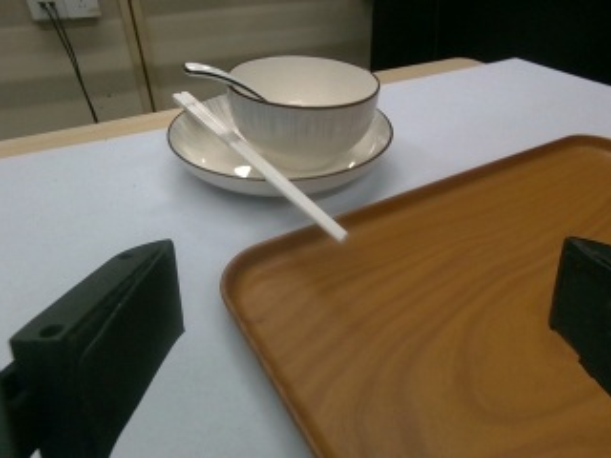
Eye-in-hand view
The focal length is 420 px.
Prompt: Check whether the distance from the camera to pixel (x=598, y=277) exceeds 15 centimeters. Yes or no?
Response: No

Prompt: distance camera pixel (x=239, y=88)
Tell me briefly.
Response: That's 29.5 centimeters.

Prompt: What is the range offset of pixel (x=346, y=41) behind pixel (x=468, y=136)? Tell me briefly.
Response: Pixel (x=346, y=41) is 136.7 centimeters farther back.

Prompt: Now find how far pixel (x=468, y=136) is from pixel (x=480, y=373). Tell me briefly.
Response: About 27.9 centimeters, straight-line.

